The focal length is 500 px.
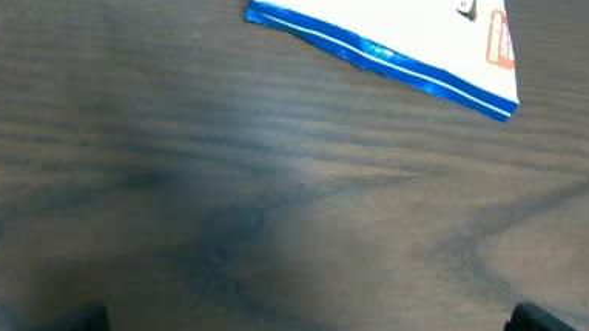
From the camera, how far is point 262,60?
0.742ft

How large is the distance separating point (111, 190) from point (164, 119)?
3.6 cm

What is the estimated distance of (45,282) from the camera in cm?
17.2

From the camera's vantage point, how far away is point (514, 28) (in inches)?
10.99

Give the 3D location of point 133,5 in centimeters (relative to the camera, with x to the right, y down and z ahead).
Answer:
(-7.1, -7.1, 21.9)

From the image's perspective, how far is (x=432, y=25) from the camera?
0.226 metres

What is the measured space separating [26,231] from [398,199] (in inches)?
5.73

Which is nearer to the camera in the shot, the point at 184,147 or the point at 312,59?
the point at 184,147

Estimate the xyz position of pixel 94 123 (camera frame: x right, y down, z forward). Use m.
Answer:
(-0.078, -0.016, 0.196)

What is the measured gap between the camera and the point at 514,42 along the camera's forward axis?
27.5 cm

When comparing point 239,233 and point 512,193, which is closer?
point 239,233

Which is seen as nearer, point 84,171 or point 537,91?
point 84,171

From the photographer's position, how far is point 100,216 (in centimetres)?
18.4

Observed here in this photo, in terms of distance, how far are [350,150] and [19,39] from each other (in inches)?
5.65

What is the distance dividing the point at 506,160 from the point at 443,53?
62 millimetres

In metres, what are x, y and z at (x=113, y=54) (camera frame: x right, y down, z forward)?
(-0.075, -0.046, 0.208)

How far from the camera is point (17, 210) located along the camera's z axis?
177 millimetres

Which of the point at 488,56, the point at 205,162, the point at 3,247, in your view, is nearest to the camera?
the point at 3,247

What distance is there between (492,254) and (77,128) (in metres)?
0.182

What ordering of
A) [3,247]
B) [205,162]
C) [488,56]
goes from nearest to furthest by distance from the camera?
[3,247], [205,162], [488,56]

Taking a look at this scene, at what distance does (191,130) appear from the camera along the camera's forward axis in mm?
205

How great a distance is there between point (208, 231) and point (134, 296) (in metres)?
0.035

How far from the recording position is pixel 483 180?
0.770 feet
